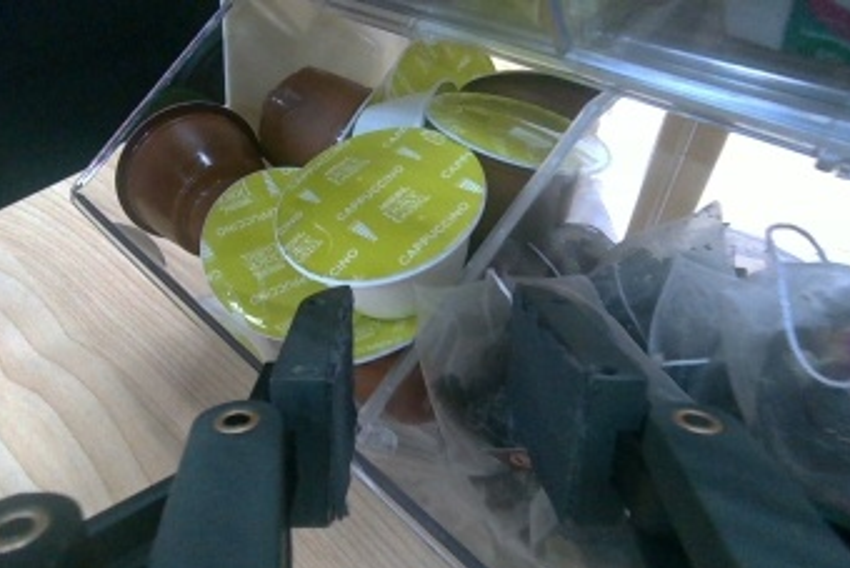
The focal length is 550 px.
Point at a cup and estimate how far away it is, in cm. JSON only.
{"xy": [191, 151], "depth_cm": 17.3}
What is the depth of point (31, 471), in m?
0.192
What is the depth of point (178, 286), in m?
0.142
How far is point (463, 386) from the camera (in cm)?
11.5
